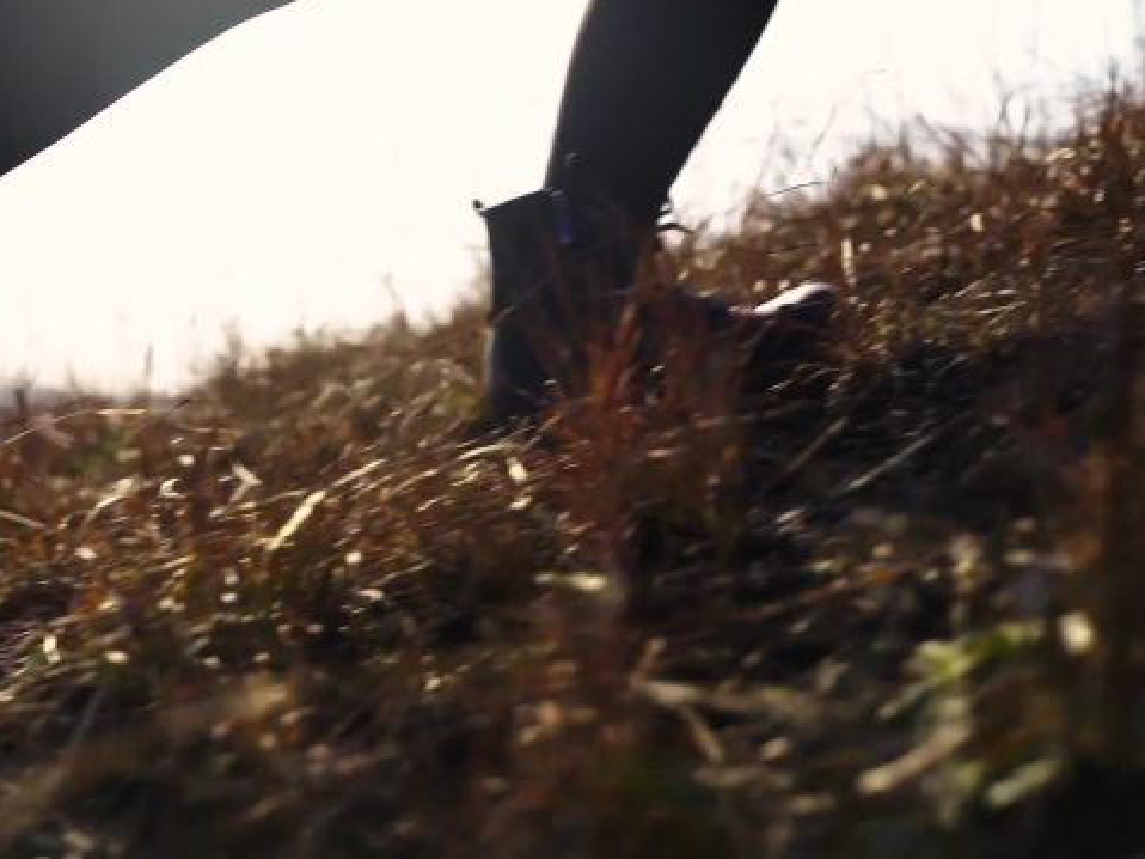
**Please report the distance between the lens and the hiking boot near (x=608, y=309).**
Maybe 2.20 m.

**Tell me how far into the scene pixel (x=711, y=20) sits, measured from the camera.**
Looks like 2.30 m.

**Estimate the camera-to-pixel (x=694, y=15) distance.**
Around 2.29 m.

